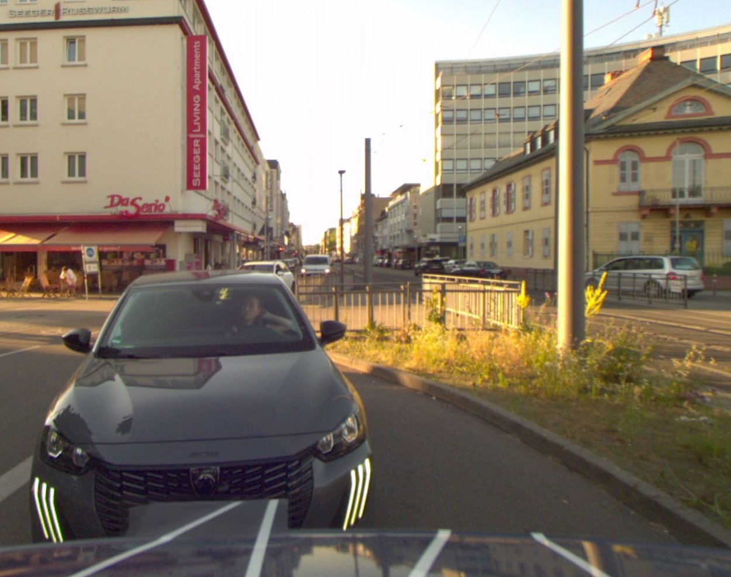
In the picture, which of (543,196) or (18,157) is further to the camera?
(543,196)

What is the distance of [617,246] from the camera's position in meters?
34.8

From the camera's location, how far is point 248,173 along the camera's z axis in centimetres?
5195

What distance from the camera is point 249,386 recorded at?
3036 millimetres

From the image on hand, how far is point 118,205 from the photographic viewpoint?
2198cm

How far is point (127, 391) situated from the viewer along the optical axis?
9.63ft

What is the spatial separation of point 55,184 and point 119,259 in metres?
4.96

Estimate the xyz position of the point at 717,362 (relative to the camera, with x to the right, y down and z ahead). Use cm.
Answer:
(513, 109, 937)

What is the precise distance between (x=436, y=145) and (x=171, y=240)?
55580mm

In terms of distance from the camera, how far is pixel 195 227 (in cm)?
2283

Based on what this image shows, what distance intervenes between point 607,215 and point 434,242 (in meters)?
37.1

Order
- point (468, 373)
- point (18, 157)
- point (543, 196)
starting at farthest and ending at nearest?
1. point (543, 196)
2. point (18, 157)
3. point (468, 373)

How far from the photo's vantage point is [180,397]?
2.77m

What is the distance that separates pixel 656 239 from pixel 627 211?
2169mm

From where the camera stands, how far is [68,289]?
19.7 meters

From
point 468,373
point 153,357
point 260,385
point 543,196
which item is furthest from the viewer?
point 543,196

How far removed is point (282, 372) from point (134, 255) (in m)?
22.8

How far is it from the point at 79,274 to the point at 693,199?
33.4 meters

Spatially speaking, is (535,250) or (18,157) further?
(535,250)

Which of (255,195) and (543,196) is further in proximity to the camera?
(255,195)

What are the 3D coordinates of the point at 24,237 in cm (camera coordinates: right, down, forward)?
(-1526, -222, 2121)

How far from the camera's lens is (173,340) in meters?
4.22

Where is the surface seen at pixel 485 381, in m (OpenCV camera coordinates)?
(1.31, 1.10, 6.78)
